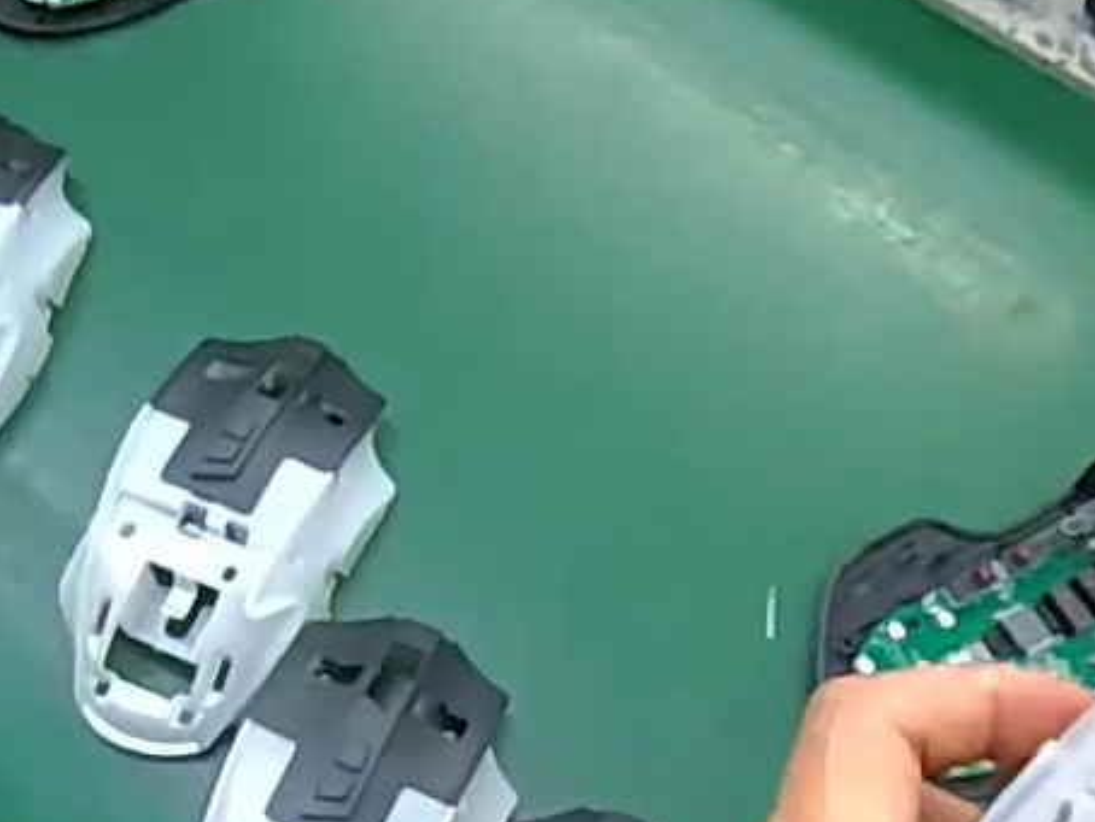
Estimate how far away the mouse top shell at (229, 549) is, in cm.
36.2
